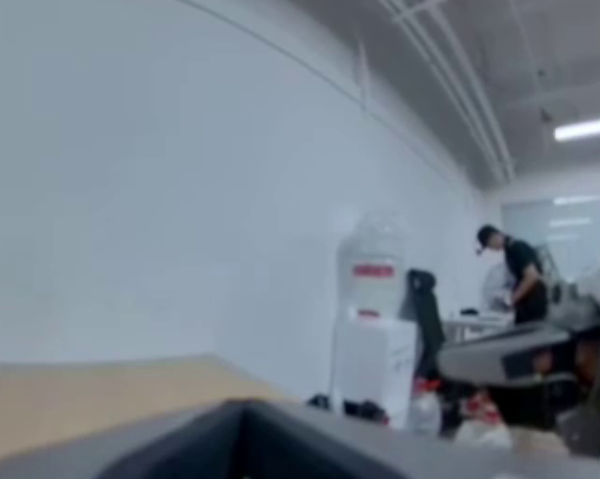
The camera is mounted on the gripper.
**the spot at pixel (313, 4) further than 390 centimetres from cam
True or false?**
false

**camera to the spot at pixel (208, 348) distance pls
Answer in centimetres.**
I'd say 85.0 centimetres.

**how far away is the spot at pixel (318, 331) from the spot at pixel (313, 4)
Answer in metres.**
I'd say 1.959 metres.

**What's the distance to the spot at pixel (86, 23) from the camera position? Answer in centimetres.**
It's 61.9 centimetres away.

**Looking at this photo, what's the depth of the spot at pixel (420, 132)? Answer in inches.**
The camera is 97.0 inches from the spot at pixel (420, 132).

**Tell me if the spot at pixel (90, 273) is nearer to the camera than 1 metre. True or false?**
true

